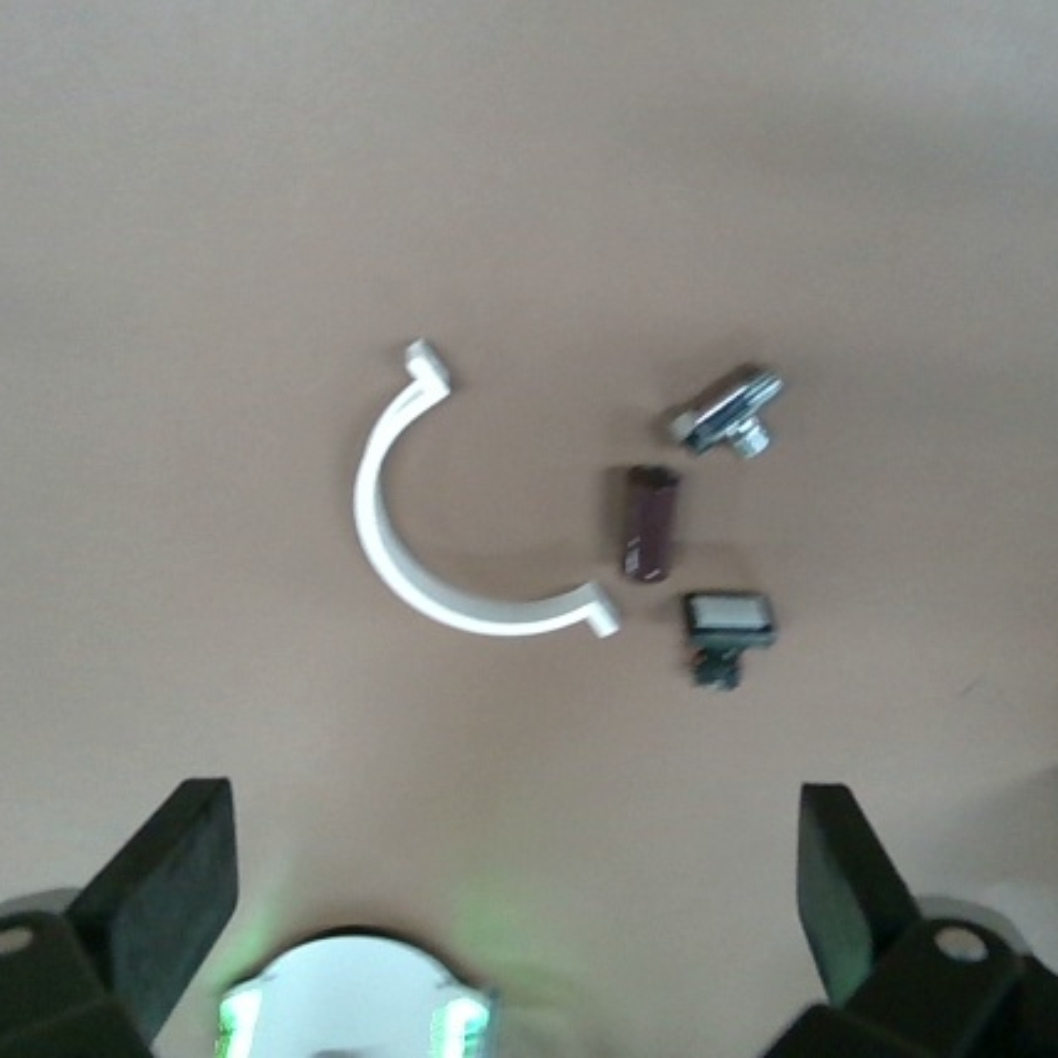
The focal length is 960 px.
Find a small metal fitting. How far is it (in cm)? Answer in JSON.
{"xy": [725, 414], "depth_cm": 50.6}
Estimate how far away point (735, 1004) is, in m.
0.742
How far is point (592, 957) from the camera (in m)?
0.710
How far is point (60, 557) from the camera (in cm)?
54.3
